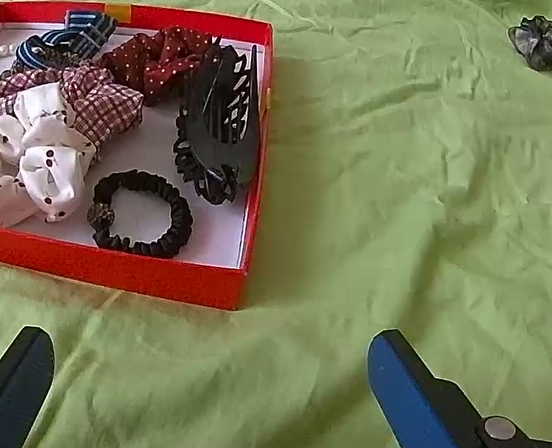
Q1. depth of the red tray at (102, 251)
Give it in cm. Format: JSON
A1. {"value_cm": 17.7}

Q2. The point at (269, 394): less than 8 centimeters from camera? Format: JSON
A2. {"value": false}

Q3. In this image, is the point at (365, 191) over 70 centimeters away from the camera? Format: JSON
A3. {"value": false}

Q4. Range to the point at (382, 292) (cm)? Format: JSON
A4. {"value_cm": 20.6}

